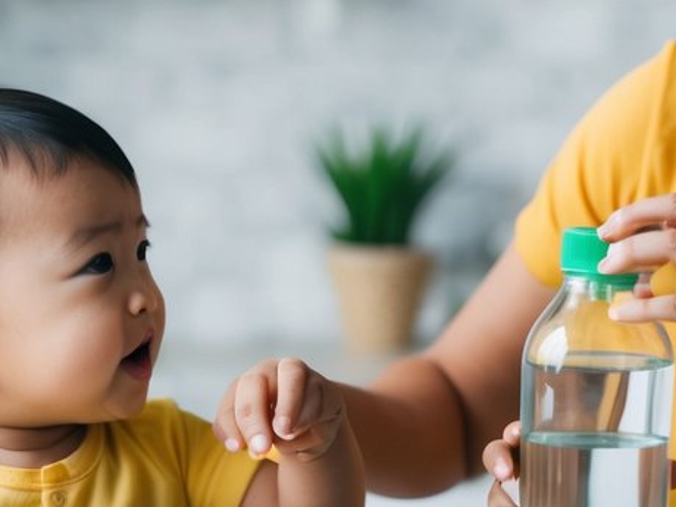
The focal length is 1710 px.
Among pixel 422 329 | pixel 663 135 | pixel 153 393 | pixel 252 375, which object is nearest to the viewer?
pixel 252 375

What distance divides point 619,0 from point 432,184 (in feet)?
1.46

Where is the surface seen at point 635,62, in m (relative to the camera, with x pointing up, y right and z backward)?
(0.32, 0.49, -2.81)

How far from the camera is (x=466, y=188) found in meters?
2.86

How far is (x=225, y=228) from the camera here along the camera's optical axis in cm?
292

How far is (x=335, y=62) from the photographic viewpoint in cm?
287

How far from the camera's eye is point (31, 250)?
1.23 metres

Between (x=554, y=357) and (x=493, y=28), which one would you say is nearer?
(x=554, y=357)

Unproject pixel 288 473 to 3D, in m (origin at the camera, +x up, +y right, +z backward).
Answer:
(-0.17, -0.04, -1.29)

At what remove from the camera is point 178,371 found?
8.64 ft

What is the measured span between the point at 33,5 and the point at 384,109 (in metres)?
0.61

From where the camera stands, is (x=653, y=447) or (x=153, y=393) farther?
(x=153, y=393)

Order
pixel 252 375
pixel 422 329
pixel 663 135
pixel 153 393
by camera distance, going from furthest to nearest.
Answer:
pixel 422 329 > pixel 153 393 > pixel 663 135 > pixel 252 375

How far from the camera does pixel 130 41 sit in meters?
2.89

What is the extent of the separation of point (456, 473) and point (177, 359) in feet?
4.09

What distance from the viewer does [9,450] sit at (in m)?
1.28

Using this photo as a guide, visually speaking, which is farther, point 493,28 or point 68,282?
point 493,28

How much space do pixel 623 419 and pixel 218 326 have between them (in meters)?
1.59

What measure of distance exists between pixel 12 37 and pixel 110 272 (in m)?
1.74

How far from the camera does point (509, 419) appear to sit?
160 cm

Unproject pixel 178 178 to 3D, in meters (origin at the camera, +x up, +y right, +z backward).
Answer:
(0.12, -0.27, -2.91)

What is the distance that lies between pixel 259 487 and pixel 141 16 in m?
1.68

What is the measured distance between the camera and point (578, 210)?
155 cm
